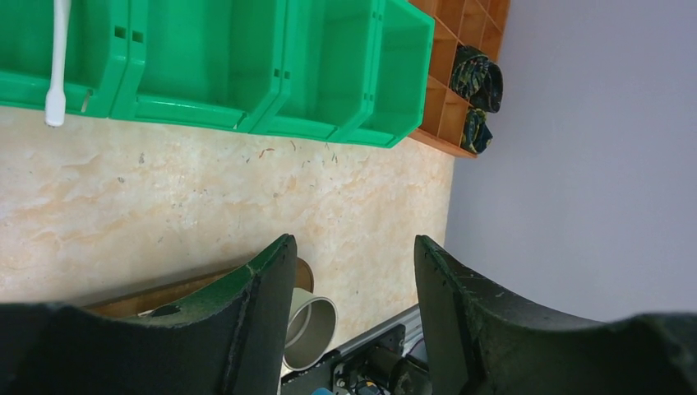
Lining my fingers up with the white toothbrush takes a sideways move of 198 mm to the left.
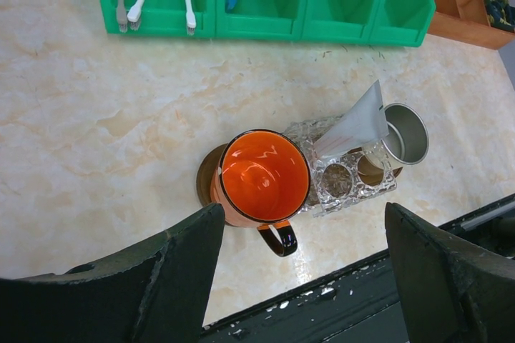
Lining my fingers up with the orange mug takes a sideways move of 50 mm to the left.
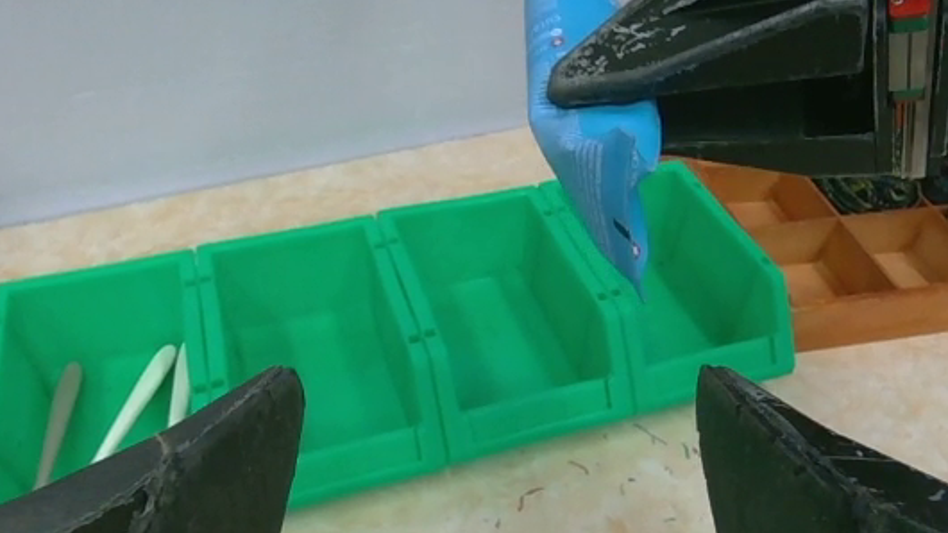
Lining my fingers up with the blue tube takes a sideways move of 25 mm to the right.
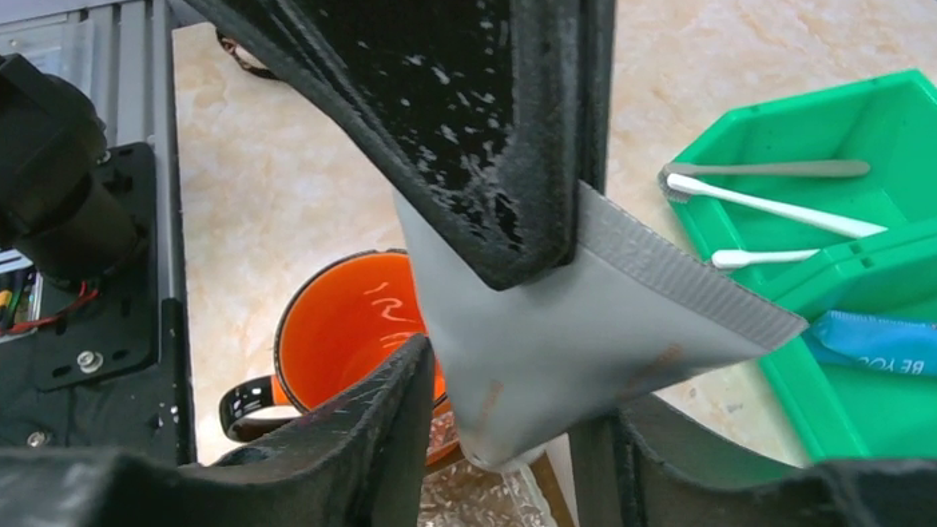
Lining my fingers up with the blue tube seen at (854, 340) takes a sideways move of 201 mm to the right.
